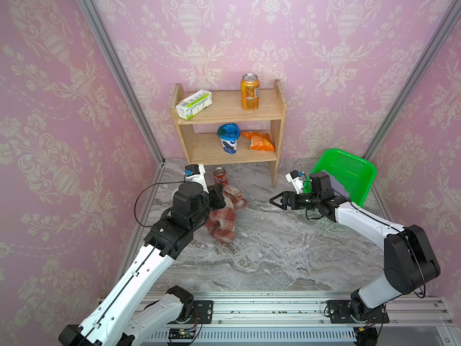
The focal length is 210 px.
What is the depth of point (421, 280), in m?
0.452
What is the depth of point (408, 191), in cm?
94.1
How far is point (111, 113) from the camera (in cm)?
84.3
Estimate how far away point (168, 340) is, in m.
0.711
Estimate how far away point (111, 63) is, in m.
0.821
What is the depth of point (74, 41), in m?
0.665
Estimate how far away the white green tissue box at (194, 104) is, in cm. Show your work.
Endpoints: (176, 115), (211, 93)
Actual span: about 15.3 cm
Span in the image = sqrt((211 - 176)^2 + (115 - 93)^2) = 41 px
Depth = focal length * actual span / span in the image = 210 * 15.3 / 41 = 78.4 cm
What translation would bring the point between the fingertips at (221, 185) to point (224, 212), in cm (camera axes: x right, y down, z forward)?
0.3, 9.4, 3.7
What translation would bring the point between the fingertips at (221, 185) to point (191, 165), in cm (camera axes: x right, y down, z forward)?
-6.7, -5.8, -11.8
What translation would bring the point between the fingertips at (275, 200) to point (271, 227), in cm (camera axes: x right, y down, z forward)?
-0.7, 12.9, 11.3
